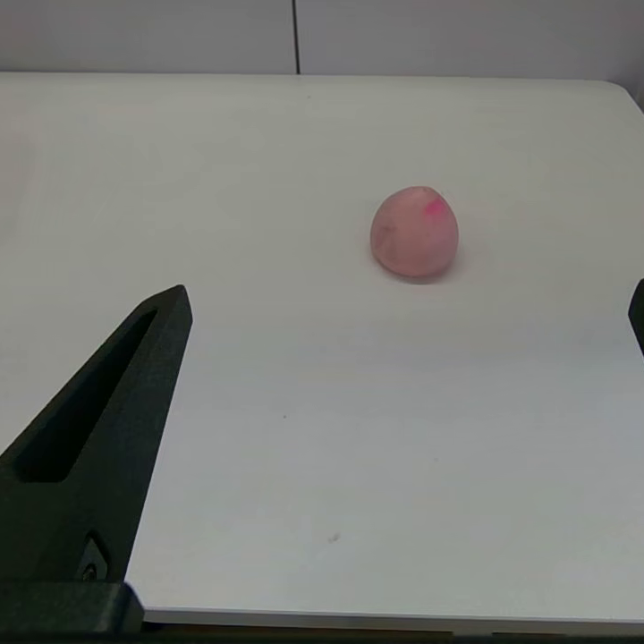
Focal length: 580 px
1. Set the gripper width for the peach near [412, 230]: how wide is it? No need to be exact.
approximately 2 in
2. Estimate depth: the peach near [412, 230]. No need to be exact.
approximately 15 in
